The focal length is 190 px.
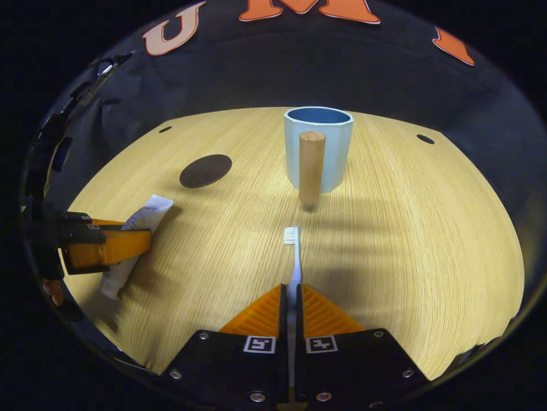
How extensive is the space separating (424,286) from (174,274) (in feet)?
0.92

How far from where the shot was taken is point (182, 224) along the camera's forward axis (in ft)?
0.74

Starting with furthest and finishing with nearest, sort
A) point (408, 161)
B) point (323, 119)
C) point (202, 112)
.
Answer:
1. point (202, 112)
2. point (408, 161)
3. point (323, 119)

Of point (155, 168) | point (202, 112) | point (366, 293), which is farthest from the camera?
point (202, 112)

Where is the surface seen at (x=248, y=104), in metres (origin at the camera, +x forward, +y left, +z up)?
(0.570, 0.098, 0.414)

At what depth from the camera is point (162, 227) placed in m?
0.23

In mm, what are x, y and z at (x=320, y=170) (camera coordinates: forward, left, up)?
(175, -46, 40)

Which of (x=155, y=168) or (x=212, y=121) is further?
(x=212, y=121)

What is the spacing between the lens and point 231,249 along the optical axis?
19.2 centimetres

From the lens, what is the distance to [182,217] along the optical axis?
0.768 ft

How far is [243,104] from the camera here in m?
0.57

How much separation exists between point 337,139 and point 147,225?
26.5 cm

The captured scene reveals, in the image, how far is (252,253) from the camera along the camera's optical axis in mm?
186

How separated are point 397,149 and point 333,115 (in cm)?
21.1

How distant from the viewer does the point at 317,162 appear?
0.17 metres

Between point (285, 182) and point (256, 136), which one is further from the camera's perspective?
point (256, 136)

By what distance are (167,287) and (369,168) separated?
351 mm

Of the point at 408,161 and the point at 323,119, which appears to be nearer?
the point at 323,119

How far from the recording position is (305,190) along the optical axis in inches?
7.64

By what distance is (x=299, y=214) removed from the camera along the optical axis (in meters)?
0.22

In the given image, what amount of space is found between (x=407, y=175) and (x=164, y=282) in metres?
0.40

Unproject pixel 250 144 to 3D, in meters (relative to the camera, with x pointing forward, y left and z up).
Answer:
(0.357, 0.049, 0.141)

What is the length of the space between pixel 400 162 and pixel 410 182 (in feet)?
0.22
